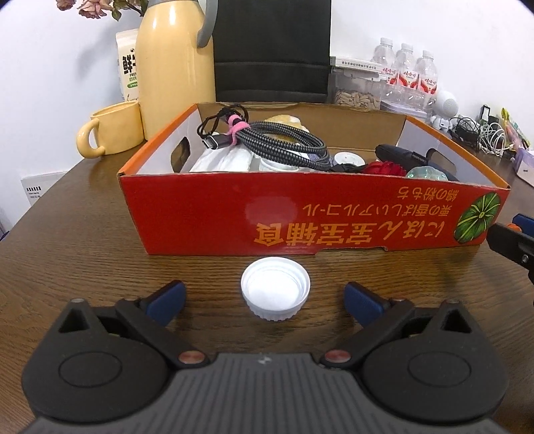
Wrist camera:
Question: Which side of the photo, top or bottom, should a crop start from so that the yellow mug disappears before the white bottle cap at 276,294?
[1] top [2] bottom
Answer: [1]

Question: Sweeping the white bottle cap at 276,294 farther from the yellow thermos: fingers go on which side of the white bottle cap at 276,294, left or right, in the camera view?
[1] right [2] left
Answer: [2]

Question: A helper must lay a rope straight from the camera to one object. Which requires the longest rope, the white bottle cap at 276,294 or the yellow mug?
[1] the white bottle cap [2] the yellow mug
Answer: [2]

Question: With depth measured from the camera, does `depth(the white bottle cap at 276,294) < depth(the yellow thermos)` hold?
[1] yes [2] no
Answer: [1]

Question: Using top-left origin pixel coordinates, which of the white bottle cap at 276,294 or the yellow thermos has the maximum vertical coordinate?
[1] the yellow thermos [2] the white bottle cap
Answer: [2]

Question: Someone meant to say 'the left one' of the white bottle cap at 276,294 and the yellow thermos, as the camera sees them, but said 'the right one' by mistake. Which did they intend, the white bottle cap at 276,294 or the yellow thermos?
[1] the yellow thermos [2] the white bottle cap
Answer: [1]

